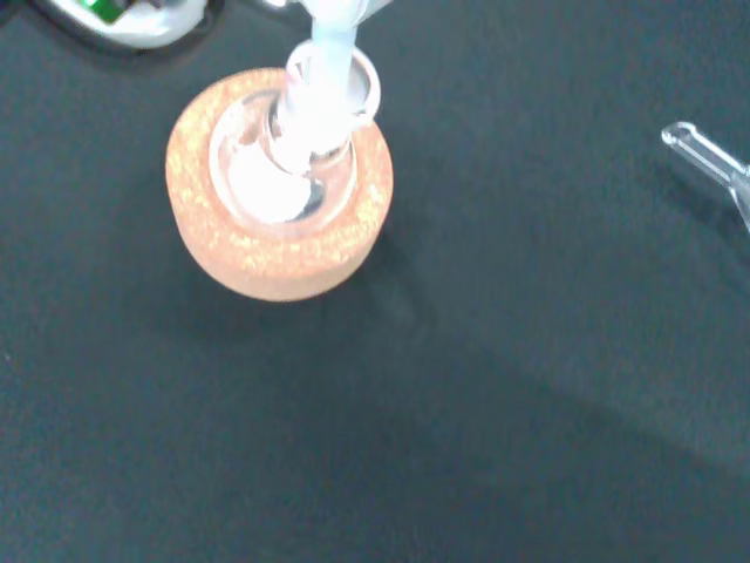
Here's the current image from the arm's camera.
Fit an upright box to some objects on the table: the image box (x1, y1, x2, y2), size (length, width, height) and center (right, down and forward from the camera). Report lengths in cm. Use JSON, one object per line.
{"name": "round cork stand", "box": [165, 68, 393, 301], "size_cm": [7.7, 7.2, 3.1], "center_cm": [-3.6, -3.1, 25.9]}

